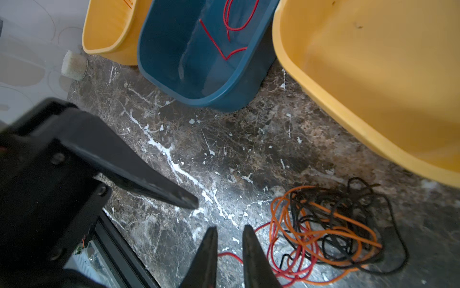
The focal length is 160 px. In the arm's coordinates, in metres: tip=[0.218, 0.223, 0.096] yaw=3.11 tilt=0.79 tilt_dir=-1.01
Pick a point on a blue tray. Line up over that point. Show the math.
Blue tray: pixel (181, 62)
Going straight down, the gripper lands at: (267, 207)
Offset right in the image: about -0.119 m
Offset up in the image: about 0.184 m
Image right, in the arm's axes = (cos(yaw), sin(yaw)) = (cos(3.11), sin(3.11)) = (-1.000, 0.032)
Image up, in the arm's axes = (-sin(yaw), cos(yaw)) = (-0.032, -1.000)
Move = offset right * image right + offset up * image up = -0.119 * (-1.000, 0.032) + 0.184 * (-0.032, -1.000) = (0.113, -0.188) m
Target = tip + move = (0.218, 0.223) + (0.113, -0.188) = (0.331, 0.035) m
Length of the move = sqrt(0.113^2 + (-0.188)^2) = 0.219 m
Lined up before moving (within 0.02 m)? 0.219 >= 0.02, so no
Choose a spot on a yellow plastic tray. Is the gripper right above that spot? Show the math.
Yellow plastic tray: pixel (371, 55)
Going straight down, the gripper lands at: (267, 207)
Offset right in the image: about 0.097 m
Offset up in the image: about 0.126 m
Image right, in the arm's axes = (cos(yaw), sin(yaw)) = (cos(3.11), sin(3.11)) = (-1.000, 0.032)
Image up, in the arm's axes = (-sin(yaw), cos(yaw)) = (-0.032, -1.000)
Move = offset right * image right + offset up * image up = 0.097 * (-1.000, 0.032) + 0.126 * (-0.032, -1.000) = (-0.101, -0.123) m
Target = tip + move = (0.218, 0.223) + (-0.101, -0.123) = (0.117, 0.100) m
Length of the move = sqrt((-0.101)^2 + (-0.123)^2) = 0.159 m
Lined up (within 0.02 m)? 0.159 >= 0.02, so no
